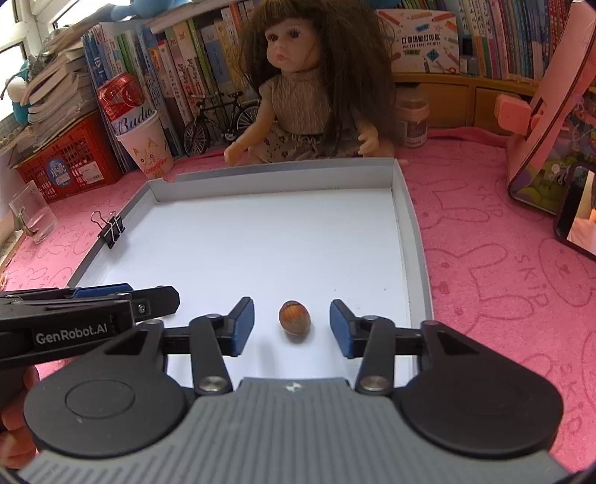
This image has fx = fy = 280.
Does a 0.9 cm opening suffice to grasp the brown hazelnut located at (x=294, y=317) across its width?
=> no
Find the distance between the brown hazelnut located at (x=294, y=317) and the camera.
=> 6.7 in.
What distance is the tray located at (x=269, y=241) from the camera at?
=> Its depth is about 9.7 in.
